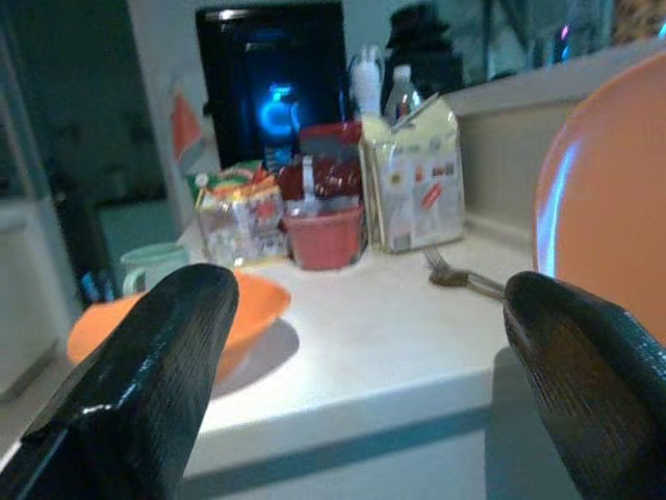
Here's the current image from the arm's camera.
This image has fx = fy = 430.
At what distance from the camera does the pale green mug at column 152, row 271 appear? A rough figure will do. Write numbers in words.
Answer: Five hundred millimetres
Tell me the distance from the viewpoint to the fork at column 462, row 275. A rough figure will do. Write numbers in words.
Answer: Five hundred twenty-four millimetres
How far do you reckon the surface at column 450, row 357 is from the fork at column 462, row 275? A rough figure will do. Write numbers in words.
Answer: One hundred eighty-four millimetres
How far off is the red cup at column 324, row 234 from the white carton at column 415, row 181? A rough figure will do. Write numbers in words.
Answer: One hundred sixty-two millimetres
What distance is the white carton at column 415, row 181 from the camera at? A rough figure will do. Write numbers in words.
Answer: Six hundred forty millimetres
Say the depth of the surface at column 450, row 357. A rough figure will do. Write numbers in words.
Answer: Three hundred sixty-one millimetres
